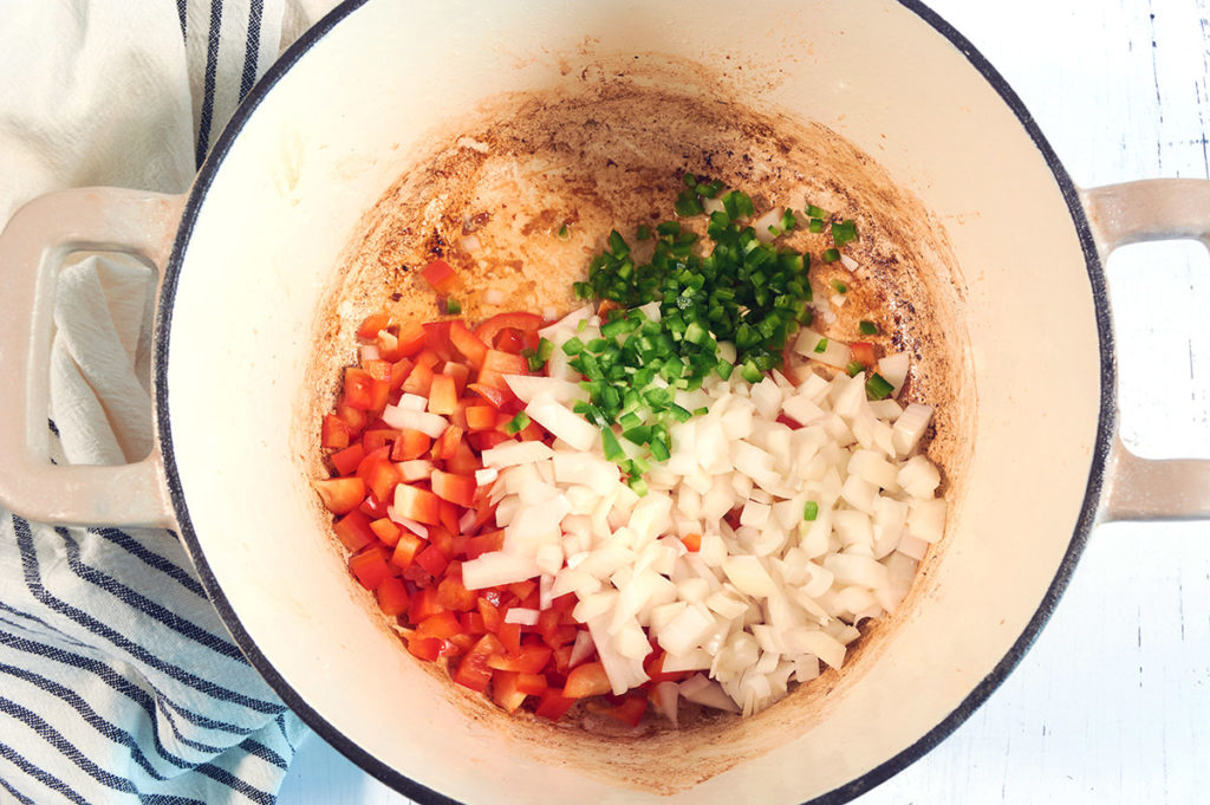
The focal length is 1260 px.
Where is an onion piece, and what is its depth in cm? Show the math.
Pixel: (545, 387)
Edge pixels: (505, 381), (587, 394)
Span in pixels = √((587 - 505)² + (394 - 381)²) = 83 px
Actual span ≈ 2.6 cm
Distance from the camera = focal length · actual span / span in pixels = 1260 · 2.6 / 83 = 39.5 cm
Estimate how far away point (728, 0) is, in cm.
37.4
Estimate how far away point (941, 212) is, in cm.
38.4
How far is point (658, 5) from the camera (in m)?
0.379
